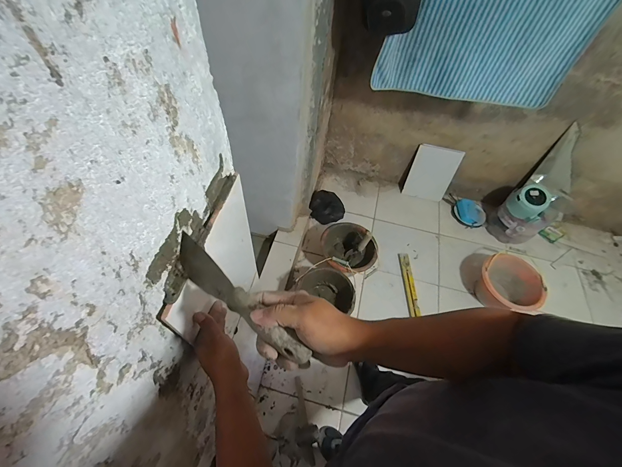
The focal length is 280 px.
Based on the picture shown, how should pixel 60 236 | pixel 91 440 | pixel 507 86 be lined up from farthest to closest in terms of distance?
pixel 507 86 → pixel 91 440 → pixel 60 236

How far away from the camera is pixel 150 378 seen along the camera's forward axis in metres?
0.35

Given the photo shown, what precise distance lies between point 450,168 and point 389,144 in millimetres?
431

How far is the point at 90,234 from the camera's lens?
219mm

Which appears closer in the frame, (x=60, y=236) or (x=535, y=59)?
(x=60, y=236)

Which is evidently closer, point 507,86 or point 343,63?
point 507,86

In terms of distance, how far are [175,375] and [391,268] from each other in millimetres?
1374

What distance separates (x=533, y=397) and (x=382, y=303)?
1.25 m

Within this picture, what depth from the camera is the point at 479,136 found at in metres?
1.65

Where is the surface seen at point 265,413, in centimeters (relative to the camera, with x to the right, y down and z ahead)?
(-19.0, 74.8, 117.0)

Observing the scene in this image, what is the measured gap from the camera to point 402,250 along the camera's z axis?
169.1 centimetres

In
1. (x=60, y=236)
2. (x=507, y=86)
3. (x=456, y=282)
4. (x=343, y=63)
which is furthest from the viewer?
(x=456, y=282)

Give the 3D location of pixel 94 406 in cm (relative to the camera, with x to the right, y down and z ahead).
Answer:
(-20.5, 16.3, 26.6)

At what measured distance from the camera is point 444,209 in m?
1.89

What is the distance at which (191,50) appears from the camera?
29.9 cm

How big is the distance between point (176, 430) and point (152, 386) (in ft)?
0.58

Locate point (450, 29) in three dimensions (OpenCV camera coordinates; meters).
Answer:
(0.461, -0.675, 0.932)

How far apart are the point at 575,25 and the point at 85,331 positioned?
4.469ft

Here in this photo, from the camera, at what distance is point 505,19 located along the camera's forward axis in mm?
878

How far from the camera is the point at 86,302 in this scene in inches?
9.01

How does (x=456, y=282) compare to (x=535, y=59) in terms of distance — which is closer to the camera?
(x=535, y=59)

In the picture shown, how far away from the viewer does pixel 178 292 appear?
34.6 cm

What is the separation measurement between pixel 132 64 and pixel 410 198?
1.90m
